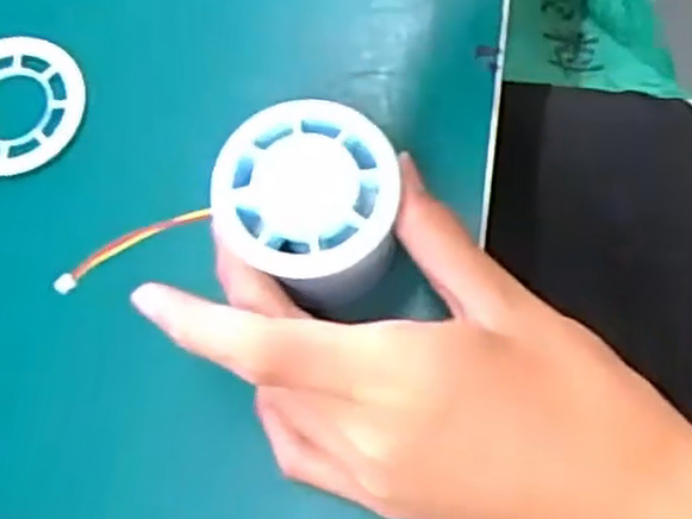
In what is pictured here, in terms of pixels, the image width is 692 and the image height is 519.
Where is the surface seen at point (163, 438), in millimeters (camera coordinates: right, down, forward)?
(-66, 65, 325)

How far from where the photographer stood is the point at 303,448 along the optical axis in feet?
0.939

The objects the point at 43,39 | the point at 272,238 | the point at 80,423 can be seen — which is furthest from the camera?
the point at 43,39

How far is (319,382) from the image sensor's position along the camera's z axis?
0.251 m

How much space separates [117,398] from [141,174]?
84 mm

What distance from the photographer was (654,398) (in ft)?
0.874

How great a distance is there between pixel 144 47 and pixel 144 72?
1.0 centimetres

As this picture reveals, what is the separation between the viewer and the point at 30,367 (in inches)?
12.95

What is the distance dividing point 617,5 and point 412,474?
96.7 cm

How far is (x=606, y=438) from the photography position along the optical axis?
0.254 m

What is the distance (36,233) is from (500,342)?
7.19 inches

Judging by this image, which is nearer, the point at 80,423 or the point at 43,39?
the point at 80,423

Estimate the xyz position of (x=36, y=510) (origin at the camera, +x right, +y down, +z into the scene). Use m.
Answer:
(-0.109, 0.088, 0.317)

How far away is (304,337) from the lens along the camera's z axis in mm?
251

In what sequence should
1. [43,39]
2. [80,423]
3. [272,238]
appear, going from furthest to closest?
[43,39], [80,423], [272,238]

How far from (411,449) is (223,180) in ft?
0.331

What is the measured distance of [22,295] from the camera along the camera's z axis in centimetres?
33.4

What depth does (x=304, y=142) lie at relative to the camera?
11.04 inches

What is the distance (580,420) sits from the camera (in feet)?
0.832

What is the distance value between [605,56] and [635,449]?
0.851 m

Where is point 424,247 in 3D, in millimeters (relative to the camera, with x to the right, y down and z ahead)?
(25, -4, 281)

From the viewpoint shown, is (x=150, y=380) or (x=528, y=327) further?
(x=150, y=380)

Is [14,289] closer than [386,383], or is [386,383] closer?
[386,383]
